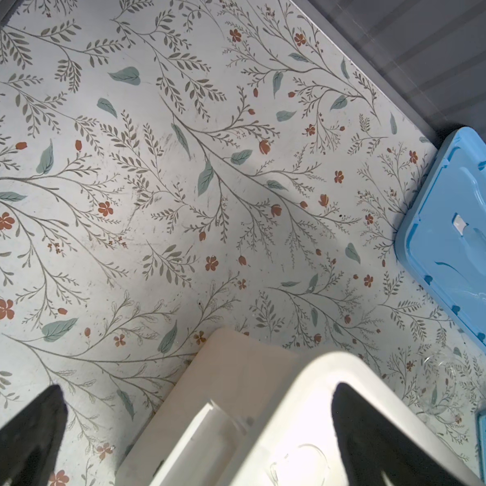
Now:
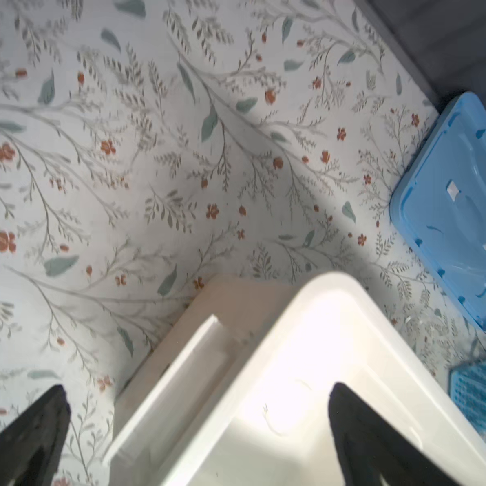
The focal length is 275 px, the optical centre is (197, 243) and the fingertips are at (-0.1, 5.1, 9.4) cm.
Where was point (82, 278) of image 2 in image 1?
[80, 340]
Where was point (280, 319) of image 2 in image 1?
[278, 410]
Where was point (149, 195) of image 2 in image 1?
[147, 252]
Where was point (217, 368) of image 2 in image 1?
[216, 458]
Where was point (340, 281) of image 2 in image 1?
[341, 361]
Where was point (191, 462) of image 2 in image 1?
out of view
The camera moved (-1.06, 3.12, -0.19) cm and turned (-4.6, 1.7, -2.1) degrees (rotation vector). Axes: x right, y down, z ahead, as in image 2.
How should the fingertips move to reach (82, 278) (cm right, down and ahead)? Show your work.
Same point in image 1: (80, 340)
Lens distortion: small, but non-square pixels can throw off triangulation
Estimated depth ≈ 27.8 cm
Right of the camera ≈ -11.6 cm
Down from the camera ≈ 3.3 cm
From the fingertips = (right, down, depth) − fingertips = (-11.6, 3.3, 27.8) − (-0.1, 5.1, 9.4) = (-11.5, -1.8, 18.4) cm
If I closed now, would that point be between the fingertips? no
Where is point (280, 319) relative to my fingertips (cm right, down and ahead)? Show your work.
Same point in image 1: (278, 410)
Lens distortion: small, but non-square pixels can throw off triangulation
Estimated depth ≈ 15.3 cm
Right of the camera ≈ 4.6 cm
Down from the camera ≈ 4.0 cm
From the fingertips = (right, down, depth) − fingertips = (4.6, 4.0, 15.3) − (-0.1, 5.1, 9.4) = (4.7, -1.1, 5.9) cm
If I closed now, would that point be between the fingertips? no
